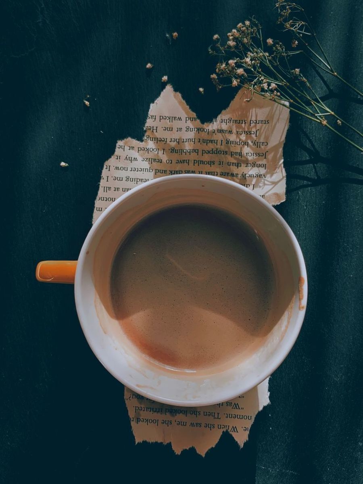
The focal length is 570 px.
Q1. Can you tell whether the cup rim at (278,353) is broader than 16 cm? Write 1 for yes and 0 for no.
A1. 0

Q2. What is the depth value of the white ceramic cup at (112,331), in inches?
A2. 10.0 in

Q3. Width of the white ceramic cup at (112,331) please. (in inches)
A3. 3.8 in

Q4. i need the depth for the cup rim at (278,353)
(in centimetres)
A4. 23.0 cm

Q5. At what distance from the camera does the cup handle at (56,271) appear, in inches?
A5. 9.2 in

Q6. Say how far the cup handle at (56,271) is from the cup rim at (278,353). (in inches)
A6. 3.8 in

